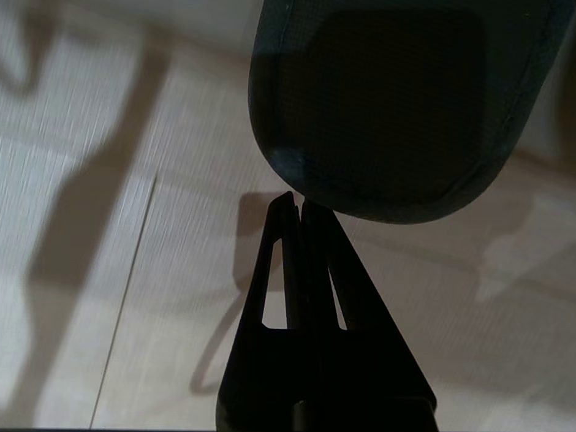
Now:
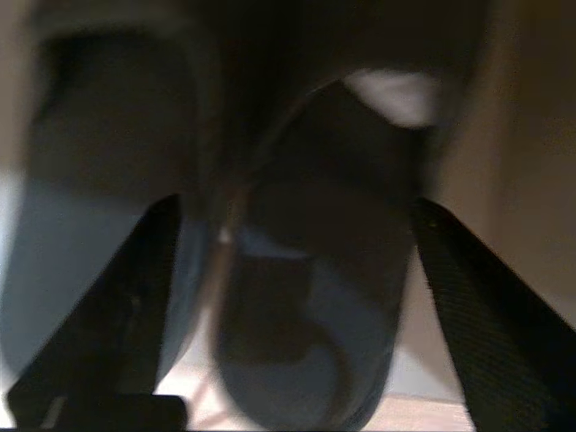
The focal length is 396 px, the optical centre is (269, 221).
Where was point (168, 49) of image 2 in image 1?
out of view
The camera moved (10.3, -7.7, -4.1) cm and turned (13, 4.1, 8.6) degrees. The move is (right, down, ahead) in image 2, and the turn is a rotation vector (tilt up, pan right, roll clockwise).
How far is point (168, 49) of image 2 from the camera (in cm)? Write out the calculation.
Match in image 1: out of view, so can't triangulate
Depth ≈ 15.8 cm
